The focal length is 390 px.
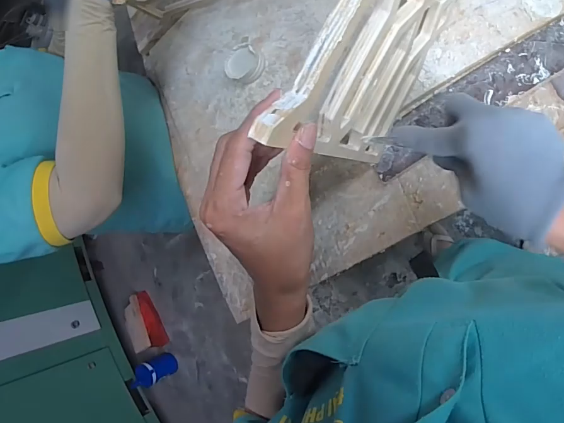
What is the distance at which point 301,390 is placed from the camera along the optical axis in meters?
0.266

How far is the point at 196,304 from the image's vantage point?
1859 mm

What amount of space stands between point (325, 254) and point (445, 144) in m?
0.331

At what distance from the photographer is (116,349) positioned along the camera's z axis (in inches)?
71.66

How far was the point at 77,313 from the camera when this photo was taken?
1739 mm

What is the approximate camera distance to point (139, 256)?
2.000 m

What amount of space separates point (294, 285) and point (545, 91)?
1.380 ft

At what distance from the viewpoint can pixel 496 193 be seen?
0.218 m

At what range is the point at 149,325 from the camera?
6.139ft

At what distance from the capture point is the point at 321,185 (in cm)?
59.0

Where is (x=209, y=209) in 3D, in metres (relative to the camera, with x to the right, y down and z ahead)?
(-0.047, -0.001, 0.248)

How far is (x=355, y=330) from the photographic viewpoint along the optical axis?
26.9cm

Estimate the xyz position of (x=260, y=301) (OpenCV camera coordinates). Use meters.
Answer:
(-0.018, 0.069, 0.299)

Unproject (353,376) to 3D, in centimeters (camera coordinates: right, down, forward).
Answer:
(4.2, 10.6, 23.1)
